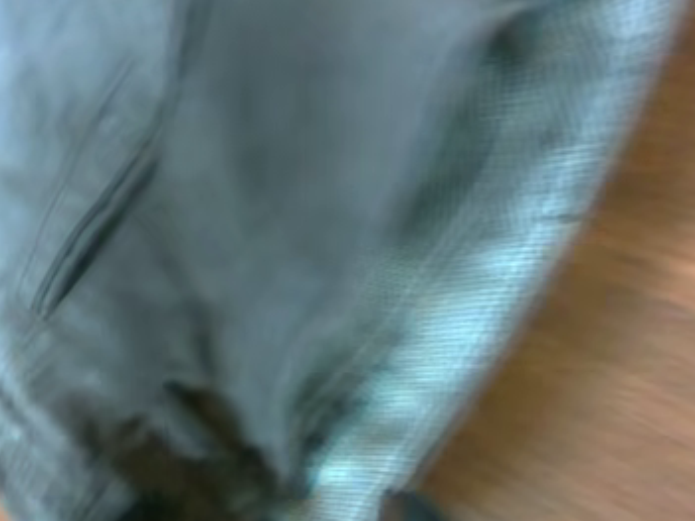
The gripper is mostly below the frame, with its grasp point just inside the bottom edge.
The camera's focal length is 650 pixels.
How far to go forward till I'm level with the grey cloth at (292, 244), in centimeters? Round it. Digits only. 12
